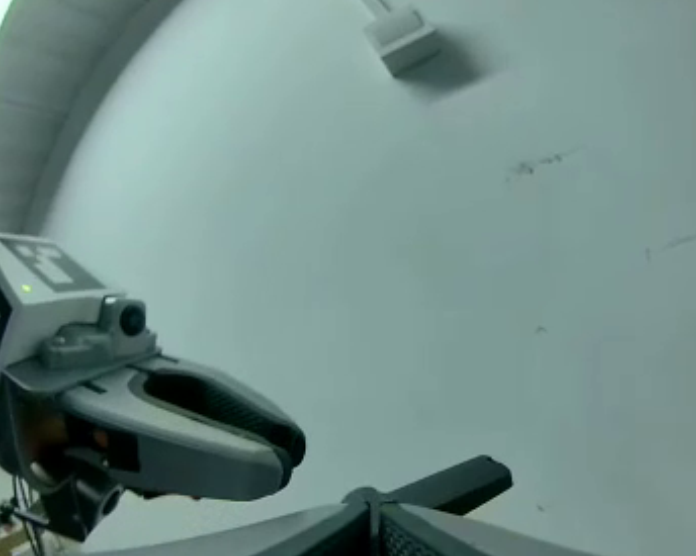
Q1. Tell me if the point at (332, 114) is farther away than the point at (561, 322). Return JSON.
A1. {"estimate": true}

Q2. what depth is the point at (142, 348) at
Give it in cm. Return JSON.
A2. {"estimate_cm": 16.1}

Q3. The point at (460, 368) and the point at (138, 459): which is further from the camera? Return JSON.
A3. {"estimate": "point at (460, 368)"}

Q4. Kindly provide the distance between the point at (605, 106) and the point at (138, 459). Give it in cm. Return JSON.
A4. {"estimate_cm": 54.2}

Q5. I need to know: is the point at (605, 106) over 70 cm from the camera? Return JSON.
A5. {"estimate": false}

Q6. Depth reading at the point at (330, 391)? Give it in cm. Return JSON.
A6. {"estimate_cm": 43.6}

